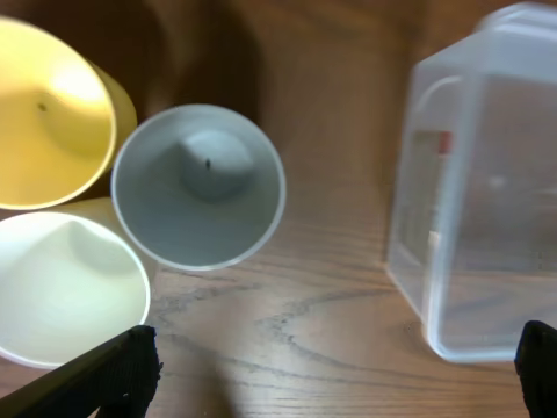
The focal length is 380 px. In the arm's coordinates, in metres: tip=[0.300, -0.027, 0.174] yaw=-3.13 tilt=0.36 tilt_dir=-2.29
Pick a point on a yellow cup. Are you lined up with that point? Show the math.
Yellow cup: at (46, 114)
Where the gripper would land: (266, 209)
Offset right in the image ≈ -0.129 m
Offset up in the image ≈ 0.063 m
Image right, in the arm's axes = (cos(yaw), sin(yaw)) = (cos(-3.13), sin(-3.13)) = (-1.000, -0.012)
Image up, in the arm's axes = (-sin(yaw), cos(yaw)) = (0.012, -1.000)
Move = offset right × image right + offset up × image up = -0.129 × (-1.000, -0.012) + 0.063 × (0.012, -1.000) = (0.130, -0.061) m
Goal = tip + move = (0.300, -0.027) + (0.130, -0.061) = (0.430, -0.088) m
Length of the move = √(0.130² + (-0.061)²) = 0.144 m
Lined up (within 0.02 m)? 0.144 ≥ 0.02, so no
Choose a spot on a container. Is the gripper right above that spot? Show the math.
Container: at (544, 218)
Where the gripper would land: (266, 209)
Offset right in the image ≈ 0.240 m
Offset up in the image ≈ -0.016 m
Image right, in the arm's axes = (cos(yaw), sin(yaw)) = (cos(-3.13), sin(-3.13)) = (-1.000, -0.012)
Image up, in the arm's axes = (-sin(yaw), cos(yaw)) = (0.012, -1.000)
Move = offset right × image right + offset up × image up = 0.240 × (-1.000, -0.012) + (-0.016) × (0.012, -1.000) = (-0.240, 0.013) m
Goal = tip + move = (0.300, -0.027) + (-0.240, 0.013) = (0.060, -0.014) m
Length of the move = √((-0.240)² + 0.013²) = 0.240 m
Lined up (within 0.02 m)? 0.240 ≥ 0.02, so no
